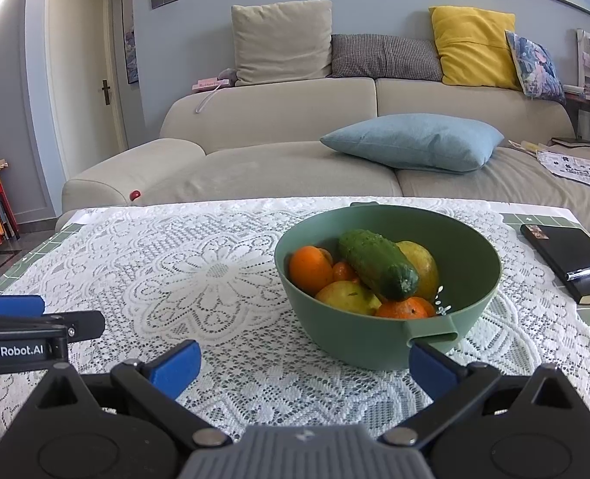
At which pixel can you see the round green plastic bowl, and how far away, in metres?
(475, 252), 0.273 metres

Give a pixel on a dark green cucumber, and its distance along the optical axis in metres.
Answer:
(376,262), 0.231 metres

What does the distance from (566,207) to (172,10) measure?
188.9 cm

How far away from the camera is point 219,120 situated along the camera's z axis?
52.98 inches

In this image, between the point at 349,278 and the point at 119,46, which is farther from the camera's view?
the point at 119,46

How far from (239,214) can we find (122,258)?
22.8 cm

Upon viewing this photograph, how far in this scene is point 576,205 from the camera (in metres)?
0.584

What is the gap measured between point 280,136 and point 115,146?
7.313 ft

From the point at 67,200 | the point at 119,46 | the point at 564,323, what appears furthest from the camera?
the point at 119,46

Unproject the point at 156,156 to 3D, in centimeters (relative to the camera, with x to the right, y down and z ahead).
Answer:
(-51.0, -31.4, 110.1)

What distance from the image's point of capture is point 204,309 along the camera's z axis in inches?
13.58

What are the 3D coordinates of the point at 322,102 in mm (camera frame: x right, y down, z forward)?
(109, -575, 1269)

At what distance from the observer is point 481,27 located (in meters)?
1.041

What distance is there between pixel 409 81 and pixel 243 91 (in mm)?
716

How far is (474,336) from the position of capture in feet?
0.865

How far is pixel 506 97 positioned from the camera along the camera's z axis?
3.621 ft

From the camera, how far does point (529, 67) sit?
100.8 cm

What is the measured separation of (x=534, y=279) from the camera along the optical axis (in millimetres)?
329

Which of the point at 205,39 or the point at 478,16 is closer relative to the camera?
the point at 478,16
